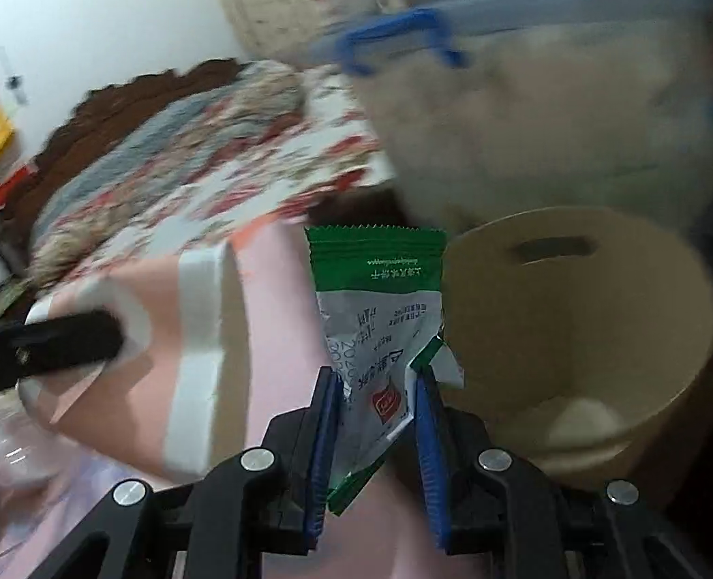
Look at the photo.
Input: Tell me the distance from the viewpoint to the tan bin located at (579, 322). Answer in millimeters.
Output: around 333 mm
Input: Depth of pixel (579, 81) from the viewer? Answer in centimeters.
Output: around 23.7 cm
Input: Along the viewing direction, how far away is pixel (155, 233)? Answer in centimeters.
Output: around 107.3 cm
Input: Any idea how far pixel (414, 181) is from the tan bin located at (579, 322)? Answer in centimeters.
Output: around 27.6 cm
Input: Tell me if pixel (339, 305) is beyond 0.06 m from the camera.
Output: yes
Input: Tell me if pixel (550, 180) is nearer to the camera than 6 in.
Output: no
